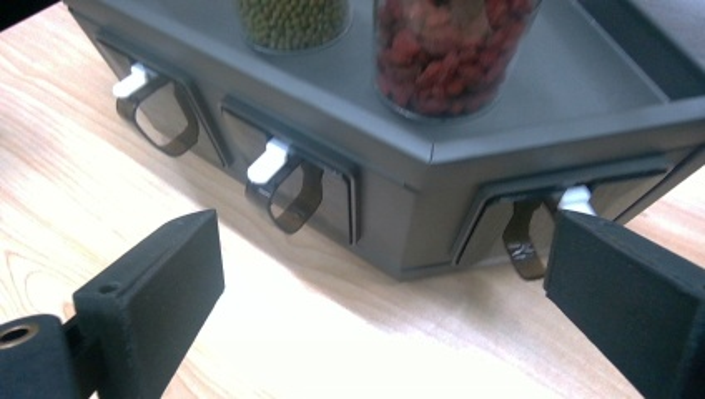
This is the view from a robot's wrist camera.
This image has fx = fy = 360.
distance from camera to the surface at (396, 281)?
9.5 inches
How much distance lies between the surface at (582, 235) and the surface at (389, 320), point to point?
6.5 inches
I'd like the distance from the camera to the surface at (459, 83).
5.7 inches
How distant is the surface at (567, 112) from the surface at (459, 83)?
2.1 inches
How far back from the lens is the surface at (567, 112)?
6.2 inches
